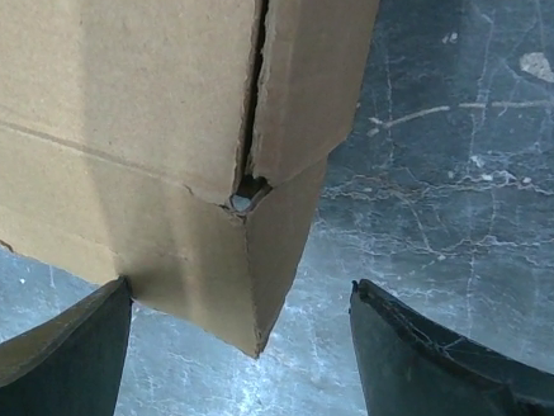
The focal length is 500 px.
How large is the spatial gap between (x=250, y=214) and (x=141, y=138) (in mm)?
29

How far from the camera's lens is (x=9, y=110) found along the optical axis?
0.122 metres

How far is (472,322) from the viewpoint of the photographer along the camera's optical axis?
0.157 m

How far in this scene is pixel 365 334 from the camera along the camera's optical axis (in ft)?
0.437

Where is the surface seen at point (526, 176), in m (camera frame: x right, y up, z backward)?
(0.067, 0.008, -0.138)

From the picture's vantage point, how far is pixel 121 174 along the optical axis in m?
0.115

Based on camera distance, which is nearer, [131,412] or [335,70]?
[335,70]

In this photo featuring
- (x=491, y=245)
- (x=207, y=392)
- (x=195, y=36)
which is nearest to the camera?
(x=195, y=36)

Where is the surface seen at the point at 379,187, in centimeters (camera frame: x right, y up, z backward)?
(3.1, 0.6, -15.5)

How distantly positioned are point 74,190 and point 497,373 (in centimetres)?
10.5

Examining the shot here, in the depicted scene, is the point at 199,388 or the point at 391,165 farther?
the point at 199,388

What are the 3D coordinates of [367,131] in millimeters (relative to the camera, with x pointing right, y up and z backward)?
(27, 23, -151)

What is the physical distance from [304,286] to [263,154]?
0.087 metres

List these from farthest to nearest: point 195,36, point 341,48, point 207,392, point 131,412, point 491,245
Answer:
point 131,412 → point 207,392 → point 491,245 → point 341,48 → point 195,36

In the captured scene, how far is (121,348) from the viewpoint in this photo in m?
0.133

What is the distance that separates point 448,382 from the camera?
0.081m

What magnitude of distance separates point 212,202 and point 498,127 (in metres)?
0.082

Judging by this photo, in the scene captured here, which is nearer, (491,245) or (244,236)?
(244,236)

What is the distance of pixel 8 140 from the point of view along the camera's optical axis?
0.419 feet

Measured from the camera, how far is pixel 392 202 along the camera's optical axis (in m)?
0.155

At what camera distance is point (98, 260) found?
0.145 metres

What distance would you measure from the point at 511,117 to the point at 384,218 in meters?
0.045

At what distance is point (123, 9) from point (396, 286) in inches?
4.57
